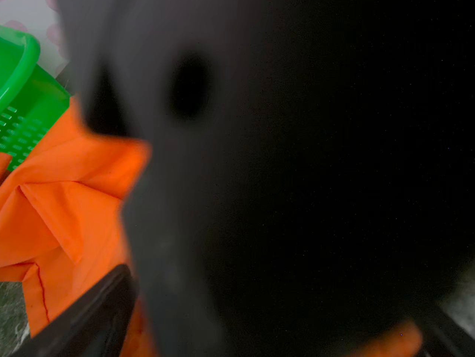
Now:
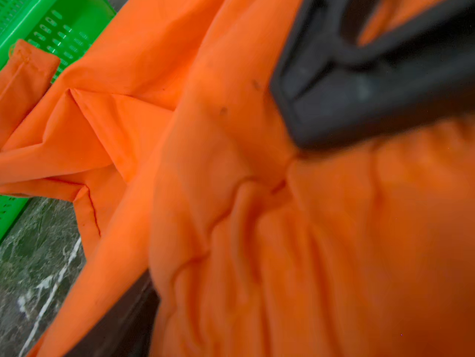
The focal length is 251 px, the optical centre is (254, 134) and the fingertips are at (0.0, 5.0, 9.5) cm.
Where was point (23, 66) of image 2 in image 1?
out of view
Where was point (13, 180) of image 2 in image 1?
out of view
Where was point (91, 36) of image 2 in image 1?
[44, 123]
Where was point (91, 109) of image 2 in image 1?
[39, 200]
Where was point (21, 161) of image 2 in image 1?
out of view
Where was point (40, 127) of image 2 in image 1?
out of view
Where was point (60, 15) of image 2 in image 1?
[15, 109]
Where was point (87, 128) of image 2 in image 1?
[35, 217]
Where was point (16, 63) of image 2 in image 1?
out of view
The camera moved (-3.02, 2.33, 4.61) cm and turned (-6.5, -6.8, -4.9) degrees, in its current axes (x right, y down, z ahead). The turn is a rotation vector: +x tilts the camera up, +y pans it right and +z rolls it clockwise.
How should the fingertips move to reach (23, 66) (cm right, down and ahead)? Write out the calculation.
In image 1: out of view, so can't triangulate
Depth ≈ 16.8 cm
Right of the camera ≈ -15.5 cm
Down from the camera ≈ -4.3 cm
Offset = (right, down, depth) − fingertips = (-15.5, -4.3, 16.8) − (0.0, 5.0, 9.5) = (-15.5, -9.3, 7.3) cm
Between the fingers? no
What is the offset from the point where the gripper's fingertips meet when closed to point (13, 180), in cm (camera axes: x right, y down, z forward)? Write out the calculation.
In image 1: out of view, so can't triangulate
Depth ≈ 17.3 cm
Right of the camera ≈ -16.7 cm
Down from the camera ≈ 3.0 cm
Offset = (right, down, depth) − fingertips = (-16.7, 3.0, 17.3) − (0.0, 5.0, 9.5) = (-16.7, -2.0, 7.8) cm
Between the fingers? no
